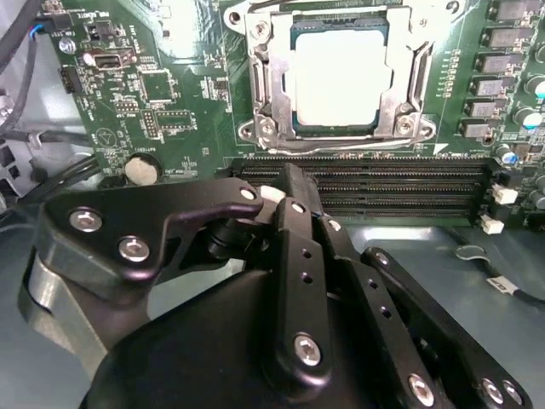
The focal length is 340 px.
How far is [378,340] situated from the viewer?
0.074m

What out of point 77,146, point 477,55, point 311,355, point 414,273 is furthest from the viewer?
point 77,146

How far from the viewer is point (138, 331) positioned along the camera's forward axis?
0.061 metres

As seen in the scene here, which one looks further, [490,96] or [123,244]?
[490,96]

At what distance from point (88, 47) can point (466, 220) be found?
23.2 centimetres

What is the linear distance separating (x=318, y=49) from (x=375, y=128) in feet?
0.160

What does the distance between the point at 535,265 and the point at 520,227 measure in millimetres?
31

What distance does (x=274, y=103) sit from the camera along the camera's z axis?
6.68 inches

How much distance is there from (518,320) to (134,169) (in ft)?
0.715

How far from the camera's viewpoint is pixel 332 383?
0.217 feet

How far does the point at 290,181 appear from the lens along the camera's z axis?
141 millimetres

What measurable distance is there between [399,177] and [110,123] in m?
0.170

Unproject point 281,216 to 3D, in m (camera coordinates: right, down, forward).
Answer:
(0.003, 0.005, 0.110)

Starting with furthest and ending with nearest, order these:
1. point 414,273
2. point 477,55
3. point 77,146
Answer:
point 77,146 → point 414,273 → point 477,55

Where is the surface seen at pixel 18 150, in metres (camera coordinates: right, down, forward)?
(-0.170, -0.035, 0.225)

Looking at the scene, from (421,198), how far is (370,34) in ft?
0.322

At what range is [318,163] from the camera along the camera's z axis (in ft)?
0.631

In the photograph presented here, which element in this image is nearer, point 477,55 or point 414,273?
point 477,55

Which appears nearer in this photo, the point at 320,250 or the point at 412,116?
the point at 320,250

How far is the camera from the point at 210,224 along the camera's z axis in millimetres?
106

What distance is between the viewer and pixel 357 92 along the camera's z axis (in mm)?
161

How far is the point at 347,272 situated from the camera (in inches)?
3.83

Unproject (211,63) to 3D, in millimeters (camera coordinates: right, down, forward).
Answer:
(-30, -70, 169)
